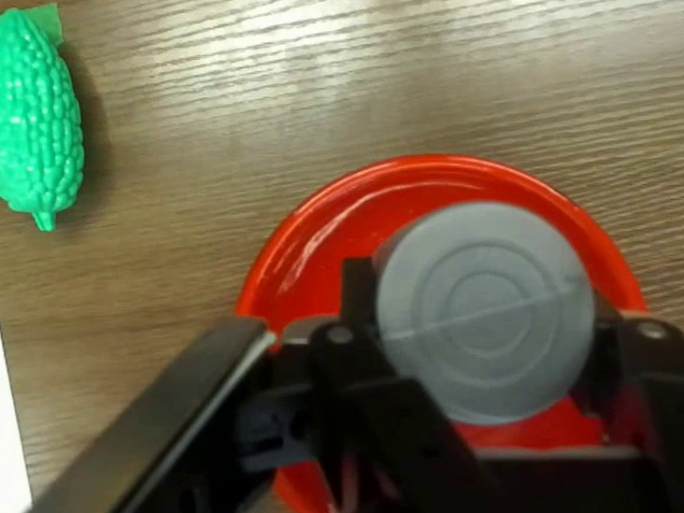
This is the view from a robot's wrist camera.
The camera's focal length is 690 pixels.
How far is pixel (42, 93) from where the picture was taken (mm)?
288 millimeters, roughly.
Compute the norm of the vector from pixel (562, 116) to pixel (92, 291). (in mm)
approx 232 millimeters
Depth to pixel (562, 116), please. (in mm)
It's about 305 millimeters away.
What is the distance between the camera and pixel (256, 111) (mm)?
The depth is 317 millimeters.
